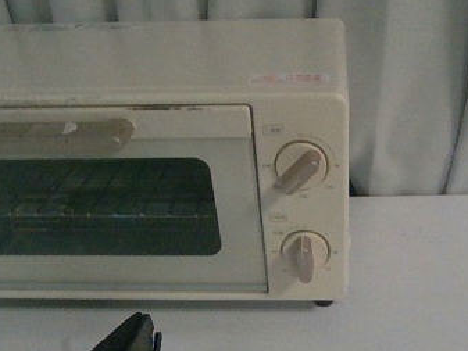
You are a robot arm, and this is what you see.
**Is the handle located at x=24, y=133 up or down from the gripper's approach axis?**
Move the gripper down.

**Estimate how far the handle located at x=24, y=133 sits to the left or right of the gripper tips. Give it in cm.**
Best guess: 19.1 centimeters left.

